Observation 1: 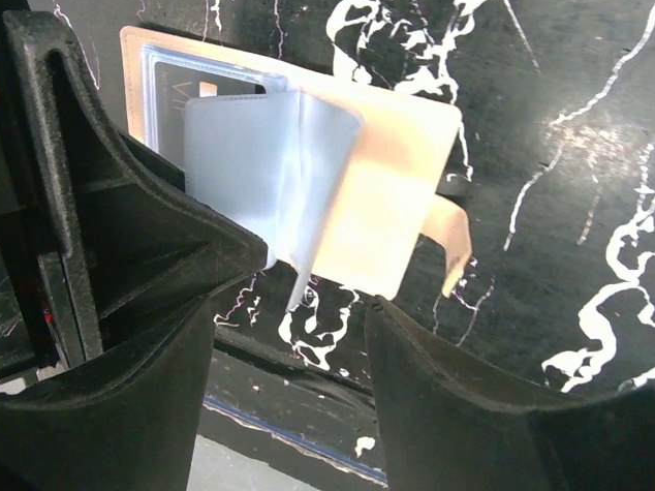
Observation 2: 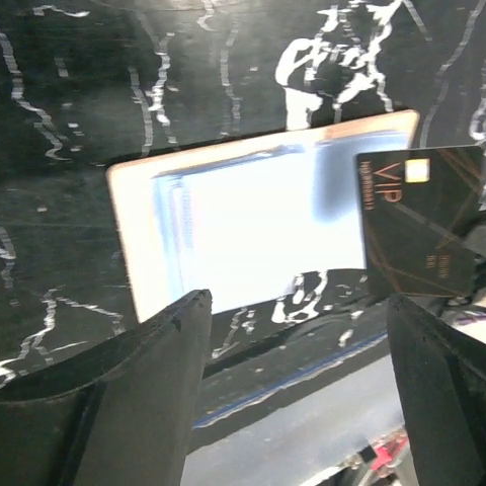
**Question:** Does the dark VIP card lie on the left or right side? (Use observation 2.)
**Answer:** right

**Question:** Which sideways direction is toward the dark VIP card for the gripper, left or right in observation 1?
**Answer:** left

